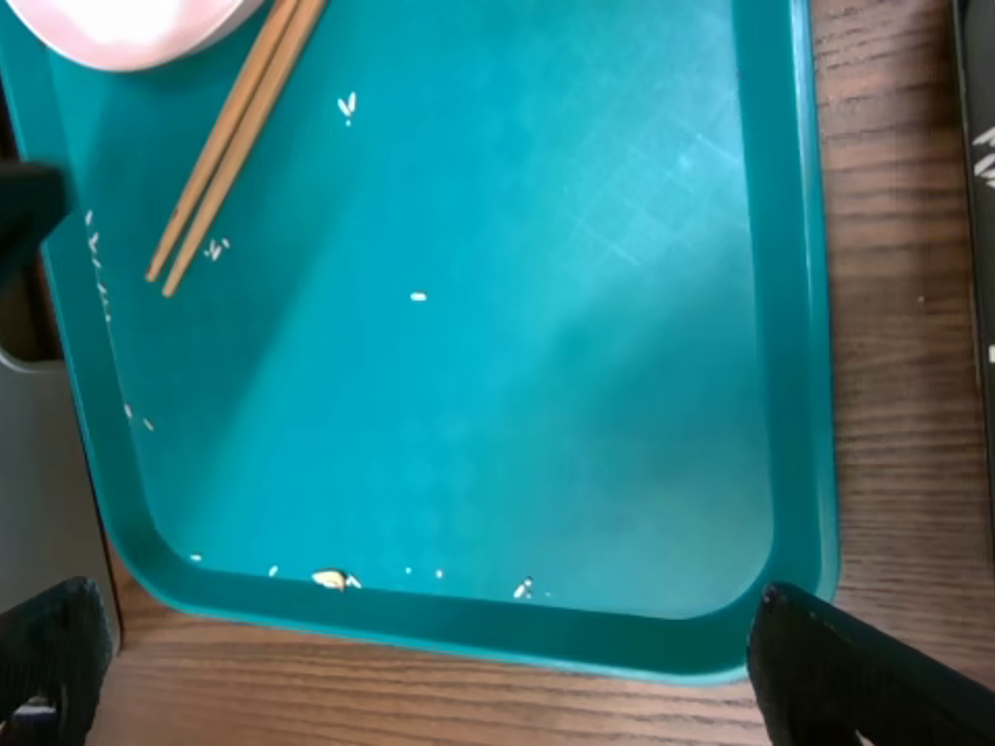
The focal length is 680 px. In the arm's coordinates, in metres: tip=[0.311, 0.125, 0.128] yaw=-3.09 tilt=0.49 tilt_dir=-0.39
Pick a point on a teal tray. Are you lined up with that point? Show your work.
Teal tray: at (552, 425)
Where the gripper would land: (610, 396)
Offset right in the image ≈ -0.019 m
Offset up in the image ≈ -0.013 m
Image right, in the arm's axes = (cos(yaw), sin(yaw)) = (cos(-3.09), sin(-3.09)) = (-0.999, -0.052)
Image up, in the arm's axes = (-sin(yaw), cos(yaw)) = (0.052, -0.999)
Move = offset right · image right + offset up · image up = -0.019 · (-0.999, -0.052) + (-0.013) · (0.052, -0.999) = (0.018, 0.014) m
Target = tip + move = (0.311, 0.125) + (0.018, 0.014) = (0.329, 0.139) m
Length of the move = √(0.018² + 0.014²) = 0.023 m
Lined up (within 0.02 m)? 0.023 ≥ 0.02, so no
